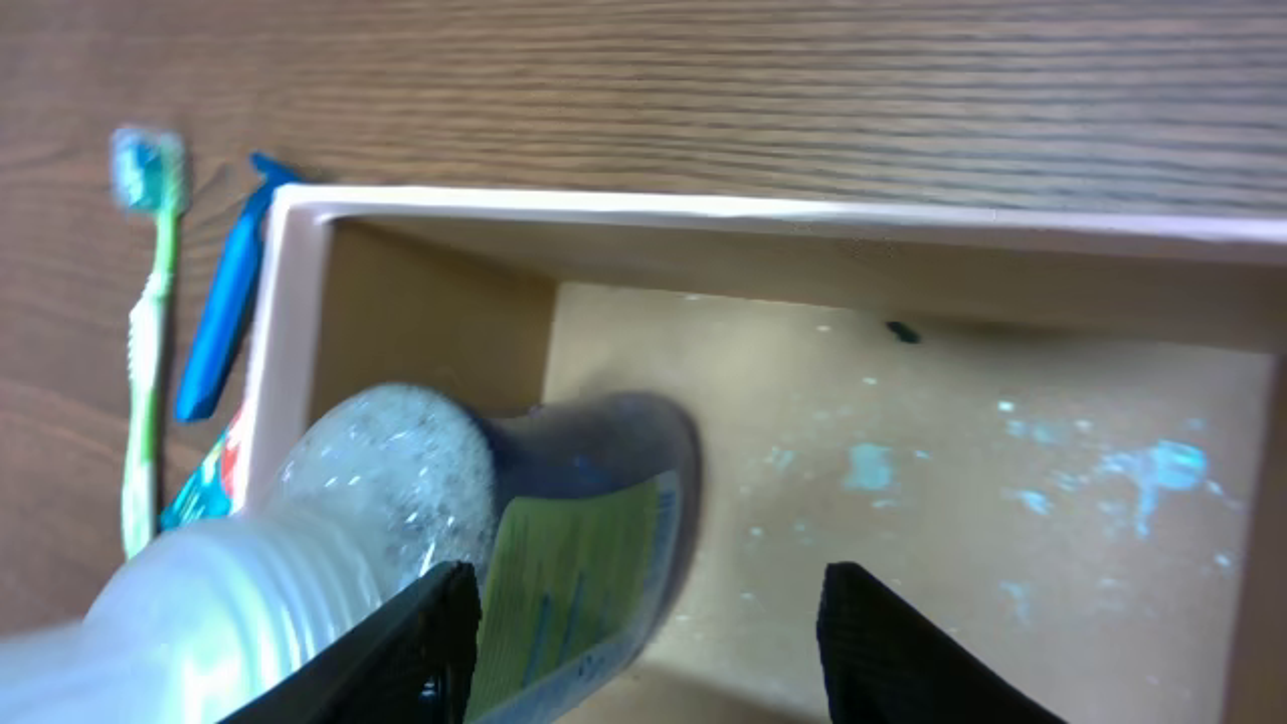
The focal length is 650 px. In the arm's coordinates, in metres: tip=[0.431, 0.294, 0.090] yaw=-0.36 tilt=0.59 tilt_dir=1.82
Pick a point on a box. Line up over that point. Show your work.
Box: at (1030, 459)
Where the gripper would land: (759, 500)
Gap right in the image ≈ 0.066 m
Gap up in the image ≈ 0.015 m
Image right, in the arm's axes = (cos(yaw), sin(yaw)) = (cos(-0.36), sin(-0.36)) = (0.936, -0.352)
Image up, in the arm's axes = (-sin(yaw), cos(yaw)) = (0.352, 0.936)
Move = gap right · image right + gap up · image up = 0.066 · (0.936, -0.352) + 0.015 · (0.352, 0.936) = (0.067, -0.009) m
Goal = tip + move = (0.431, 0.294) + (0.067, -0.009) = (0.498, 0.285) m
Distance to move = √(0.067² + (-0.009)²) = 0.068 m
Already lined up (within 0.02 m)? 0.068 ≥ 0.02, so no
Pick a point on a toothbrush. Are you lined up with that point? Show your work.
Toothbrush: at (149, 194)
Where the gripper would land: (759, 500)
Gap right in the image ≈ -0.256 m
Gap up in the image ≈ 0.111 m
Image right, in the arm's axes = (cos(yaw), sin(yaw)) = (cos(-0.36), sin(-0.36)) = (0.936, -0.352)
Image up, in the arm's axes = (-sin(yaw), cos(yaw)) = (0.352, 0.936)
Move = gap right · image right + gap up · image up = -0.256 · (0.936, -0.352) + 0.111 · (0.352, 0.936) = (-0.201, 0.194) m
Goal = tip + move = (0.431, 0.294) + (-0.201, 0.194) = (0.230, 0.488) m
Distance to move = √((-0.201)² + 0.194²) = 0.279 m
Lined up (within 0.02 m)? 0.279 ≥ 0.02, so no
